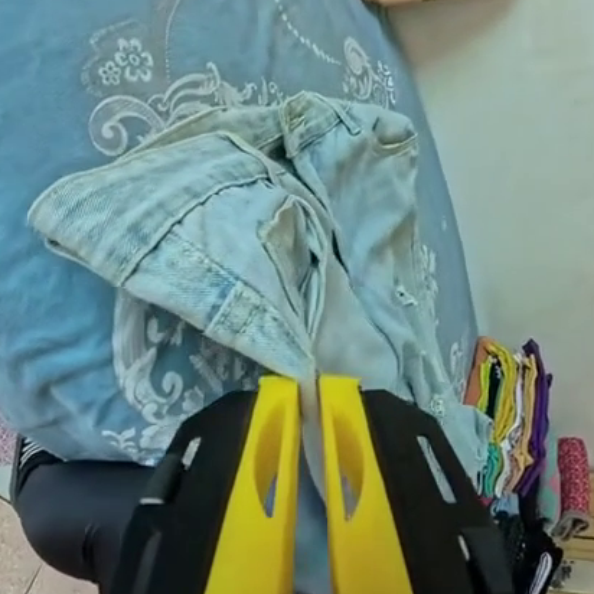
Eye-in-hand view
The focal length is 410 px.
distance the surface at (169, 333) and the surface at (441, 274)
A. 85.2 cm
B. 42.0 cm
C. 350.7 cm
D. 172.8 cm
A
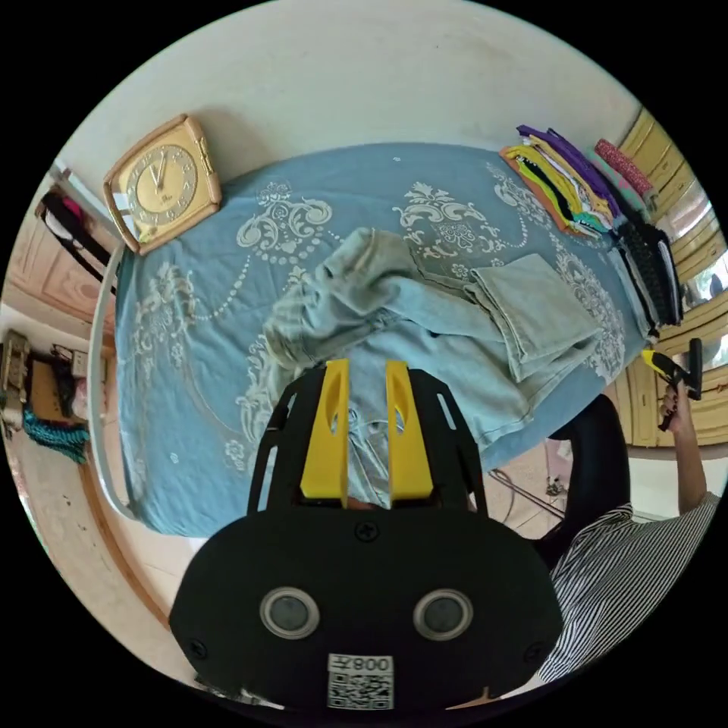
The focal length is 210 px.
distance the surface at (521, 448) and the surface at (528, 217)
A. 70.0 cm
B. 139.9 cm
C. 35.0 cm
A
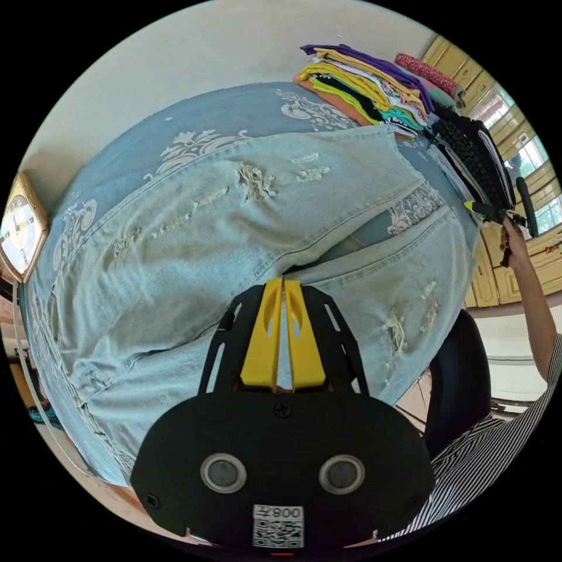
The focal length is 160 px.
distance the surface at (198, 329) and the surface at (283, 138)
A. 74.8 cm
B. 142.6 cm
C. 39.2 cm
C
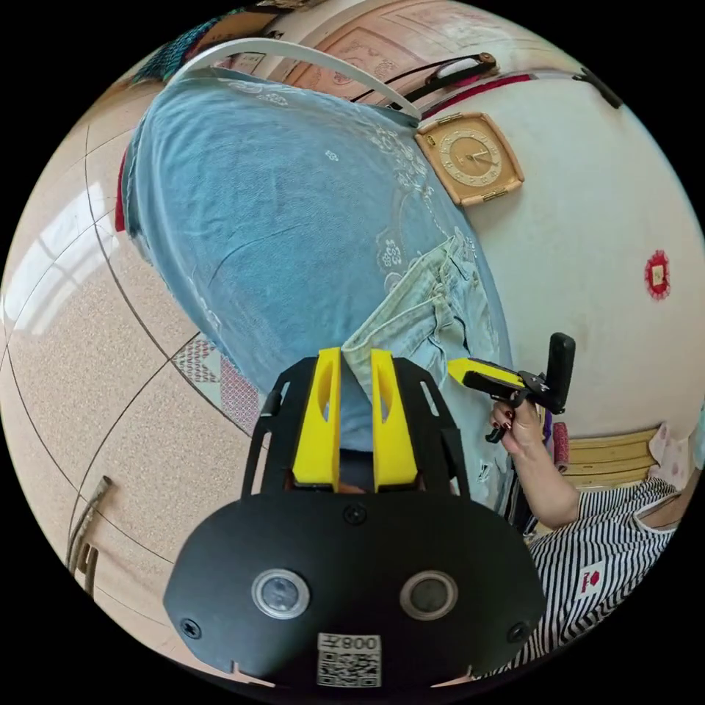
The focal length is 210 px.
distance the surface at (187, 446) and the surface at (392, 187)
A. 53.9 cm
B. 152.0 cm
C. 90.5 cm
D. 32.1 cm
C
